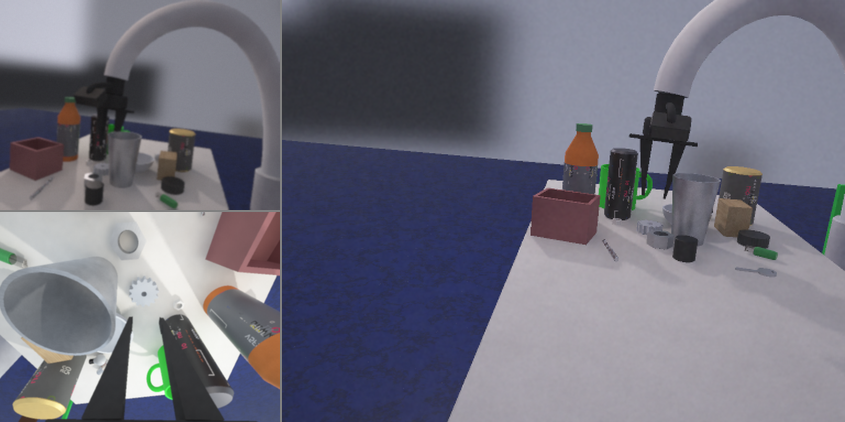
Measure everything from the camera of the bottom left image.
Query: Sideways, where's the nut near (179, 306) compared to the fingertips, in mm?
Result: right: 63
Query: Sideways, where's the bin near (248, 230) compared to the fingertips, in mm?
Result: right: 93
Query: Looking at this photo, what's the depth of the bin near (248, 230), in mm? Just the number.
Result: 111
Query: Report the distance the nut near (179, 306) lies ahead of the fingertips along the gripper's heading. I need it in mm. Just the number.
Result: 61
